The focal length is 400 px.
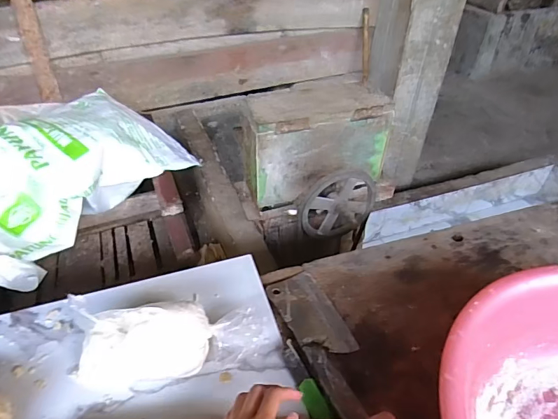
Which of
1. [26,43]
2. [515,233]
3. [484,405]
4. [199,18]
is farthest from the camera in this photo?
[199,18]

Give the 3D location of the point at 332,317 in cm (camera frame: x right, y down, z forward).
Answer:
(7.6, 15.4, 57.3)

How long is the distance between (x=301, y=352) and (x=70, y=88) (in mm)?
1295

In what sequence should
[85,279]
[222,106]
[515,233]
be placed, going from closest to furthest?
[515,233] → [85,279] → [222,106]

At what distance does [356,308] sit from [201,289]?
233 millimetres

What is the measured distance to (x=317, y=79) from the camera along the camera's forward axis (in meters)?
1.78

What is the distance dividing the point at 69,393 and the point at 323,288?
360mm

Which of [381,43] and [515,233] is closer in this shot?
[515,233]

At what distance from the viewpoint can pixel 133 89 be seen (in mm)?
1489

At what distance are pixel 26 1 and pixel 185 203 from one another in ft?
2.50

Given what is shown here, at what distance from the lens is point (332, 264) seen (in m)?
0.67

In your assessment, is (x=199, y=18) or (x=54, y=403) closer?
(x=54, y=403)

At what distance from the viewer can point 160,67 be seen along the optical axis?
4.880 ft

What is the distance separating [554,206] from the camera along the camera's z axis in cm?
74.9

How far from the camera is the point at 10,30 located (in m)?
1.22

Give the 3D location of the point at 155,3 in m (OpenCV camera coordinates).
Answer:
(-0.416, -0.691, 1.350)

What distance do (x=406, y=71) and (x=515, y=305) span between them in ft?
4.58

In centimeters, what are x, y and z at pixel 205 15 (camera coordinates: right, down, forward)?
(-26.5, -70.3, 145.1)

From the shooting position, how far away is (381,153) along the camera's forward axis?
1.03 meters

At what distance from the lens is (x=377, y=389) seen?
19.80 inches

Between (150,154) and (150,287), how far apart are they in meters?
0.56

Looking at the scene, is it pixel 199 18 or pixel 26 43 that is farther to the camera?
pixel 199 18

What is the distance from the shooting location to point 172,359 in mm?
482
